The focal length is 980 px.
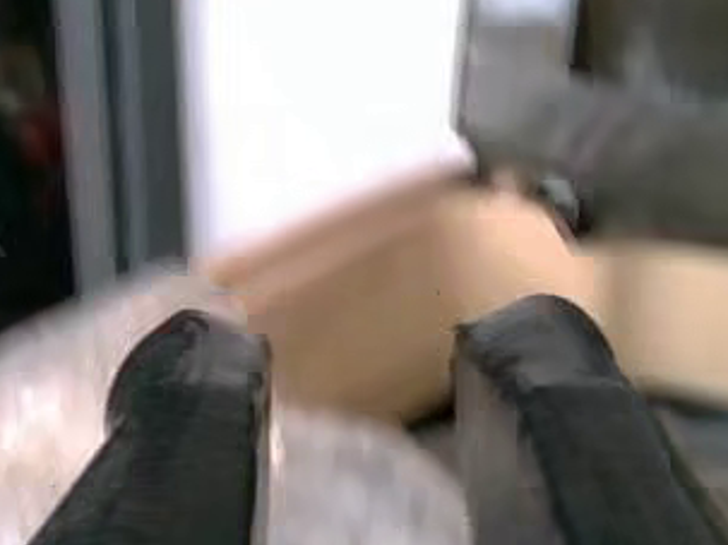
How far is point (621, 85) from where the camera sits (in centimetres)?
44.2

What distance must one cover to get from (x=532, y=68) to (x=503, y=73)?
0.049 ft

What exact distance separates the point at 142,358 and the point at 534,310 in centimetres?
3.9

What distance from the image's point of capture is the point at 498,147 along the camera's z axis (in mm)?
478

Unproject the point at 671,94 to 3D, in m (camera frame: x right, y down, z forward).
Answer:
(0.132, -0.076, 0.431)

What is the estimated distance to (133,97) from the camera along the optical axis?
31.19 inches

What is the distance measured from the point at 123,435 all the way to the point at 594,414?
3.4 centimetres

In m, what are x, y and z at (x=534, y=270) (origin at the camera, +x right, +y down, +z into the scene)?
(0.081, -0.001, 0.474)

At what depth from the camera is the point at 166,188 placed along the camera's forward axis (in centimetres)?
82.9

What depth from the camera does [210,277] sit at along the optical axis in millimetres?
351

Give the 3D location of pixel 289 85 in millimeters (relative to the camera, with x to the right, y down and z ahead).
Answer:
(-59, -146, 760)

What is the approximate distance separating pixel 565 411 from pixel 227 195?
0.761 m

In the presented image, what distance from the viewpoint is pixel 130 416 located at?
7.2 cm

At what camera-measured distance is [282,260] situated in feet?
1.241

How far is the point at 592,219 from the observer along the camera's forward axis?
458 mm

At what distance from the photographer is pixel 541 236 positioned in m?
0.469
